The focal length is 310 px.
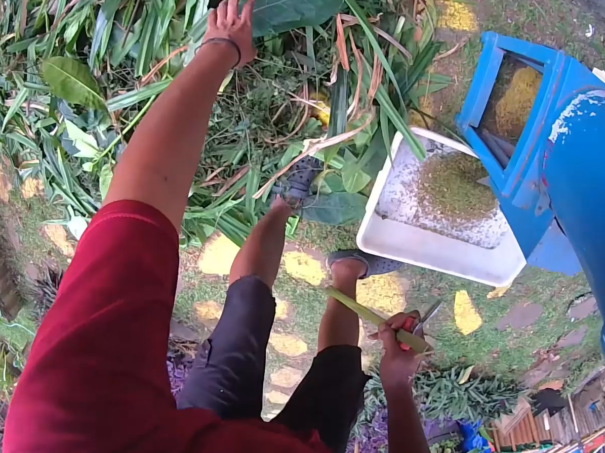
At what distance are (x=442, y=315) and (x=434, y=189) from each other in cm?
71.4

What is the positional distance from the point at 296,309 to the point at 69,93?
124.6 cm

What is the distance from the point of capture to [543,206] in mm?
439

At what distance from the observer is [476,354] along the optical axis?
1487 millimetres

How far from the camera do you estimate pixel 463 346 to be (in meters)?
1.463

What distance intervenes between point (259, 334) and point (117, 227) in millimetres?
438

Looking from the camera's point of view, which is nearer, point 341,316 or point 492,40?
point 492,40

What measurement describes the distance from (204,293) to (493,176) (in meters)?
1.289

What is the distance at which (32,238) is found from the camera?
51.39 inches

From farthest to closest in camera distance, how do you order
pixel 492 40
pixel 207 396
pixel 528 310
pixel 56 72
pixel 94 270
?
pixel 528 310 → pixel 492 40 → pixel 56 72 → pixel 207 396 → pixel 94 270

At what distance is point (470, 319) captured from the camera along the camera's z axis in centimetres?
133.5

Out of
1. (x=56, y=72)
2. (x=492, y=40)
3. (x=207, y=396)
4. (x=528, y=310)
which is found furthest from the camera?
(x=528, y=310)

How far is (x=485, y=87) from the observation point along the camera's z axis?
2.110 feet

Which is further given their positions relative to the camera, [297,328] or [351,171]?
[297,328]

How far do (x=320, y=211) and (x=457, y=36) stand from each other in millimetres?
722

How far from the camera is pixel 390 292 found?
4.177ft

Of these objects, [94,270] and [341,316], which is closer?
[94,270]

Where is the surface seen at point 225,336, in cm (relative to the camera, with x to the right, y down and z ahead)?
(-14.1, 20.4, 53.9)

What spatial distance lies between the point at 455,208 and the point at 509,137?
307 millimetres

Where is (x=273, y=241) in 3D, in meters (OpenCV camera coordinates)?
(-0.074, 0.038, 0.787)

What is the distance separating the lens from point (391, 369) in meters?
0.429

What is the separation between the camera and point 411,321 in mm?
446

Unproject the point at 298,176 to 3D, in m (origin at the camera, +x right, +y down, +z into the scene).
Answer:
(-0.011, -0.150, 0.922)
